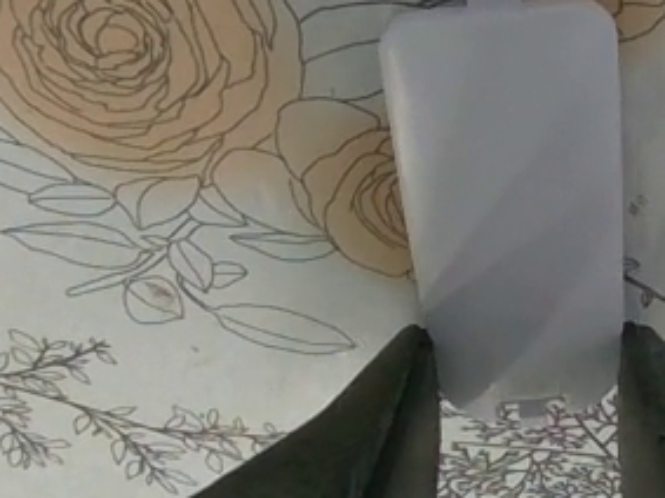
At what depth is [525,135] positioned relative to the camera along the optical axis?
121 millimetres

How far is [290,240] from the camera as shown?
14.3 centimetres

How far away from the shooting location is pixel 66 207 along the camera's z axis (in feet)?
0.474

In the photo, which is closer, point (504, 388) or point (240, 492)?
point (240, 492)

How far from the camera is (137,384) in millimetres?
165

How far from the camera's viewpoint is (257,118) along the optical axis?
13.1cm

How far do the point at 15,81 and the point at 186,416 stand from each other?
0.062 m

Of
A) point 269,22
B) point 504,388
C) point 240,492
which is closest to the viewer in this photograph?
point 240,492

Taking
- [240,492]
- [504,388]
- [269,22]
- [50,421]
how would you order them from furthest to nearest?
[50,421] → [504,388] → [269,22] → [240,492]

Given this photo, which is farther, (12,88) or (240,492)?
(12,88)

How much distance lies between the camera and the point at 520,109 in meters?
0.119

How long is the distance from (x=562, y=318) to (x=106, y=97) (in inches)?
2.58

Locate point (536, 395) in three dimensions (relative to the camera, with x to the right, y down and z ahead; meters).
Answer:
(0.030, 0.022, 0.148)

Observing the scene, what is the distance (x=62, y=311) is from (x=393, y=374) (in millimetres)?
58

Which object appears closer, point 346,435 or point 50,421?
point 346,435

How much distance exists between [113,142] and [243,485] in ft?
0.193

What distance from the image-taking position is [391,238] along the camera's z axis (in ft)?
0.462

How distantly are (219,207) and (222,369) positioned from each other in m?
0.031

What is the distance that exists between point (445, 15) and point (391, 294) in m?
0.047

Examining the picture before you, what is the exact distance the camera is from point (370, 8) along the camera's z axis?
0.391 ft

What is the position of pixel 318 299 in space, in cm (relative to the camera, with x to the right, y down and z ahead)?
(-0.1, 0.7, 15.0)

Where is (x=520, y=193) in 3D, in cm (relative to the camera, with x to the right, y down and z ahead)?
(2.4, -0.7, 12.6)

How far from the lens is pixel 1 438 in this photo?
17.8cm
